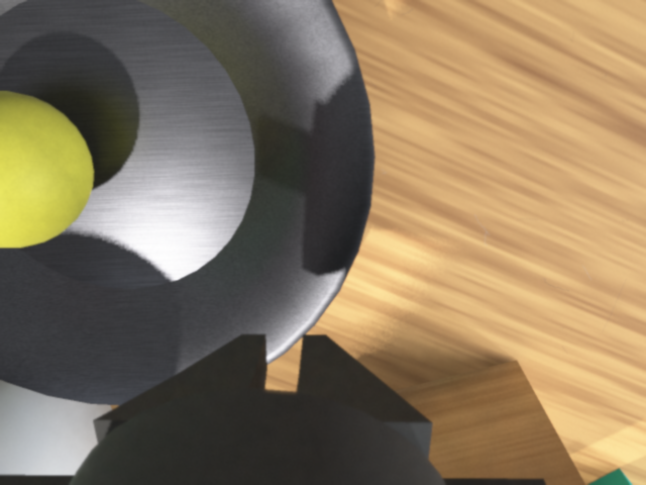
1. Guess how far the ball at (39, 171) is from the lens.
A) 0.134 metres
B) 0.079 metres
A
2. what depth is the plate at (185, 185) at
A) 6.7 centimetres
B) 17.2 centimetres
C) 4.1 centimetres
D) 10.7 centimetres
B
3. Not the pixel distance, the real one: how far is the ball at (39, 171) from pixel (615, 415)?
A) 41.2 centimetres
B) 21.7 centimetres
B
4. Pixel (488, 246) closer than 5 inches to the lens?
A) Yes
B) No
B
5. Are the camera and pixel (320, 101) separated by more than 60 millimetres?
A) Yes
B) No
A
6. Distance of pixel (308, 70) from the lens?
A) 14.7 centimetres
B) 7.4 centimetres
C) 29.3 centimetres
A
